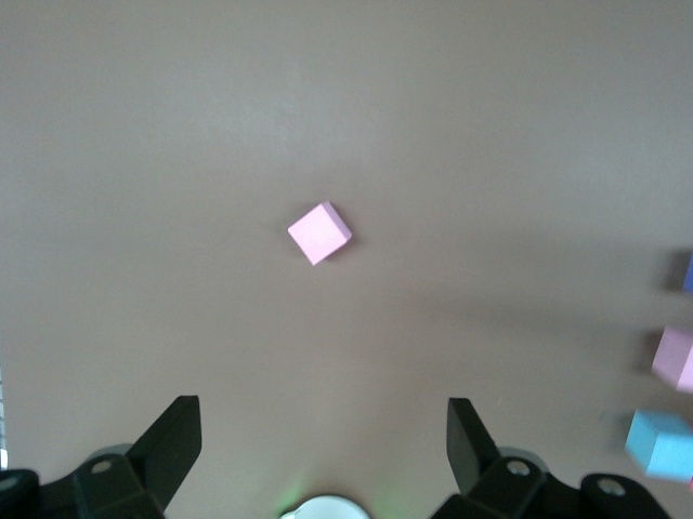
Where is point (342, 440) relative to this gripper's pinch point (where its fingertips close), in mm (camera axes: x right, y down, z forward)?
(-2, 238, 546)

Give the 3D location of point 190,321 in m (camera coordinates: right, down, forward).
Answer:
(-0.267, 0.096, 0.698)

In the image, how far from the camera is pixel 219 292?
680 millimetres

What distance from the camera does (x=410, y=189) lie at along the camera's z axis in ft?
1.992

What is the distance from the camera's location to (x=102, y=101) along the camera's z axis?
636mm

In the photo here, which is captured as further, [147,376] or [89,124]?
[147,376]

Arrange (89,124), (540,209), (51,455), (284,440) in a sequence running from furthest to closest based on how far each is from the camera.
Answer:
1. (51,455)
2. (284,440)
3. (89,124)
4. (540,209)

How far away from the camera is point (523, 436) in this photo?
668 mm

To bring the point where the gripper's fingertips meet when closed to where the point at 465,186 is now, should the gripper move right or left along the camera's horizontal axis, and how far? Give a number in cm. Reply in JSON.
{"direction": "right", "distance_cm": 17.4}

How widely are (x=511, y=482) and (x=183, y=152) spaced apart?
652 millimetres

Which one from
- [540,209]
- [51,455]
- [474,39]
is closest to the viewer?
[474,39]

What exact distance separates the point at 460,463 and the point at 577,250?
1.807ft

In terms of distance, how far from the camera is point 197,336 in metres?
0.702

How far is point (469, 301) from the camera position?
2.071ft

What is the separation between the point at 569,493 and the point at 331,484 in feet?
2.351

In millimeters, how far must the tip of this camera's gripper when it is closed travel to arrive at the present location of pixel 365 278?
483

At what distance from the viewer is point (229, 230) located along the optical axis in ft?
2.151

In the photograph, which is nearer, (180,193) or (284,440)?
(180,193)

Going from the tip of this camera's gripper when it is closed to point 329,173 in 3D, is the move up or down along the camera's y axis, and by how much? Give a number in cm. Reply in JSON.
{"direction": "up", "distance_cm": 19.6}

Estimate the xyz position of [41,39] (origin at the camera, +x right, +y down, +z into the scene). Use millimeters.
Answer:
(-464, -339, 628)

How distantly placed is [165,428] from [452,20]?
0.600 m

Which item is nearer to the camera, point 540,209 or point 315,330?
point 540,209

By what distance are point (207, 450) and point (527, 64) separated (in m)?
0.802

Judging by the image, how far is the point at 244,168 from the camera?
63.1 cm

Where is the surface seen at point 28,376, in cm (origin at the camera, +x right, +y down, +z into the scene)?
(-59.0, 20.7, 76.4)

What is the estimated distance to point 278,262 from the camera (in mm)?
656

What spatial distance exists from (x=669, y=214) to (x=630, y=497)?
62.0 centimetres
